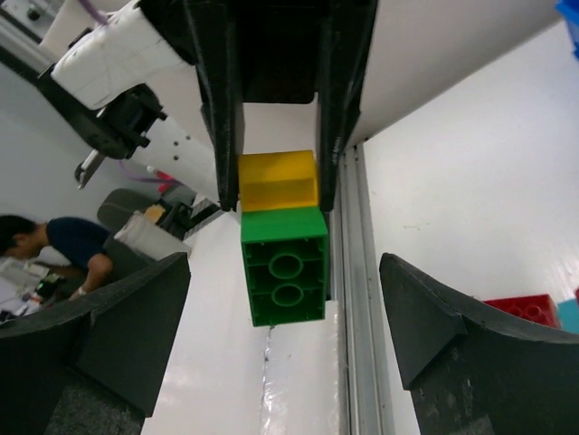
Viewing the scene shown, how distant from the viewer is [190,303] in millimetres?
857

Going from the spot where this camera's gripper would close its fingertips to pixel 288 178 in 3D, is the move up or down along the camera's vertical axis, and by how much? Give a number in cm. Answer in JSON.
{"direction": "up", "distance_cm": 3.3}

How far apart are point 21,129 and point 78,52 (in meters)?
2.63

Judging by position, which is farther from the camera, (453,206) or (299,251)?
(453,206)

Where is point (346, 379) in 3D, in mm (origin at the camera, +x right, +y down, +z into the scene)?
(64, 214, 461)

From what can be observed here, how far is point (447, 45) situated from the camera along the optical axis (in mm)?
637

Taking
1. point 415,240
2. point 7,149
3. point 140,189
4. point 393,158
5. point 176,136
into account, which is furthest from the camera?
point 140,189

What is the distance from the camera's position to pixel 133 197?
9.164 ft

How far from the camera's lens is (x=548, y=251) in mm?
377

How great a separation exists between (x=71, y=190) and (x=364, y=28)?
2965 mm

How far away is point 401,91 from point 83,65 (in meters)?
0.56

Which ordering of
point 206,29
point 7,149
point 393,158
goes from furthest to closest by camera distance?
point 7,149 → point 393,158 → point 206,29

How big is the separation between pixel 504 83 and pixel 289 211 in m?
0.57

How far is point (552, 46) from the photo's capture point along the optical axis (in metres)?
0.54

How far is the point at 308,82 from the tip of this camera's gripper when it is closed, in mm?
98

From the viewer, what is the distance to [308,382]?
1.597 feet

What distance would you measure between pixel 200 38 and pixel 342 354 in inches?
17.39

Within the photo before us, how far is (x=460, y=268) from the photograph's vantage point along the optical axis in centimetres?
43.5

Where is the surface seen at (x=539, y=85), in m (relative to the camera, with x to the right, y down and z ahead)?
(0.352, -0.187, 0.510)

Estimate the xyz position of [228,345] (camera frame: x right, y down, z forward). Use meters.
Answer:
(-0.129, 0.244, 0.661)

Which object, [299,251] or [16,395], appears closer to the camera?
[16,395]

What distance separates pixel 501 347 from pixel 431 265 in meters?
0.43

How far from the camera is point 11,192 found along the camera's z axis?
2367mm

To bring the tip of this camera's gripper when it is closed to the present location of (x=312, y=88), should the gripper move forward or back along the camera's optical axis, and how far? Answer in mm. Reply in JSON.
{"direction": "forward", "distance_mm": 41}

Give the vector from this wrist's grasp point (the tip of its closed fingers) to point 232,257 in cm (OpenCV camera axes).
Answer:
(-14.9, 8.3, 69.5)

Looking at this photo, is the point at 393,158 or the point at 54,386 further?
the point at 393,158

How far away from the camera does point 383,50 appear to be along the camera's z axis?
2.139 ft
